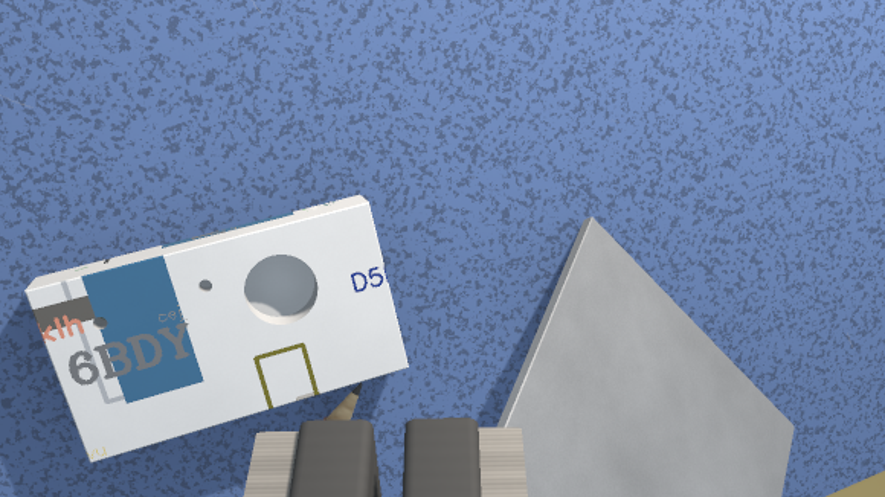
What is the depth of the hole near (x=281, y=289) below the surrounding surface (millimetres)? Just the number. 11
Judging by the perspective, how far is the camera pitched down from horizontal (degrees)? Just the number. 71
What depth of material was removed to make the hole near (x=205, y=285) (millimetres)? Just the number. 7
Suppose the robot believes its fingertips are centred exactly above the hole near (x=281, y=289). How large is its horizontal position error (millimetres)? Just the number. 26
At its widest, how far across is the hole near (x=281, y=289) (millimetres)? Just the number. 26
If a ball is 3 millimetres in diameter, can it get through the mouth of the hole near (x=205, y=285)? Yes
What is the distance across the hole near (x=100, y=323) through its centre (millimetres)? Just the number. 5
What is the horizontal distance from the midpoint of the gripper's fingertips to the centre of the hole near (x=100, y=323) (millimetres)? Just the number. 71
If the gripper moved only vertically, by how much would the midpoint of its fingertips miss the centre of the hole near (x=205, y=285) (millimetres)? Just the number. 35
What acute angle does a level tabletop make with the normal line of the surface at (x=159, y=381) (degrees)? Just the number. 90
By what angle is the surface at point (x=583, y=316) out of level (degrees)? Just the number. 37
